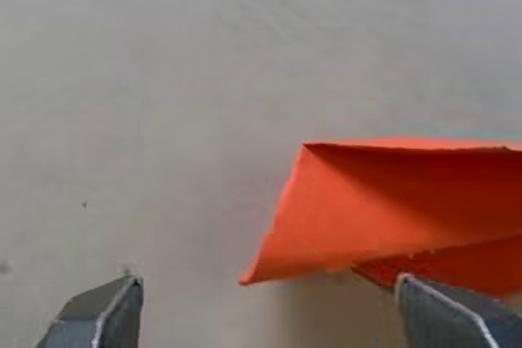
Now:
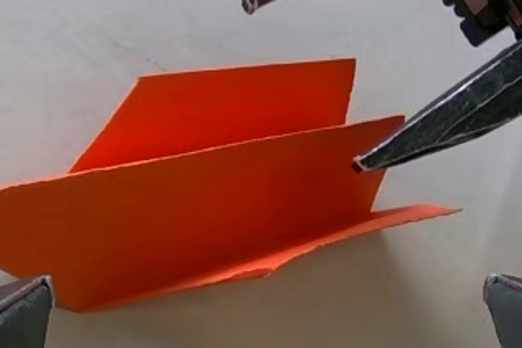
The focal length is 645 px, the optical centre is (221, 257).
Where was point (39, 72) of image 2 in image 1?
[186, 2]
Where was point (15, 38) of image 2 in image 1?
out of view
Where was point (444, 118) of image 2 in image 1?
moved
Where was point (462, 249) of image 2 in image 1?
out of view
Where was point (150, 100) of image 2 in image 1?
moved
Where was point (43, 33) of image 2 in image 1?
out of view
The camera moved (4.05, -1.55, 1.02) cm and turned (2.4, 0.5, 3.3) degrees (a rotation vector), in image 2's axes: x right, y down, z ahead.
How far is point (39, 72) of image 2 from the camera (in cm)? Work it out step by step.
Same point in image 1: (186, 2)
Lens distortion: small
With the camera's turn undone = (186, 2) rotated by (-2.4, -0.5, -3.3) degrees = (167, 35)
Disparity in x = 167 − 39 = 128 px
Pixels from centre = 167 − 221 = -54 px
Depth = (focal length × move right − pixels from centre × move ahead) / disparity = (645 × 4.05 − (-54) × 1.02) / 128 = (2612.25 − (-55.08)) / 128 = 2667.33 / 128 = 20.8 cm
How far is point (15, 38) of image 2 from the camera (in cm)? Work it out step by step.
Same point in image 1: out of view, so can't triangulate
Depth ≈ 21.1 cm
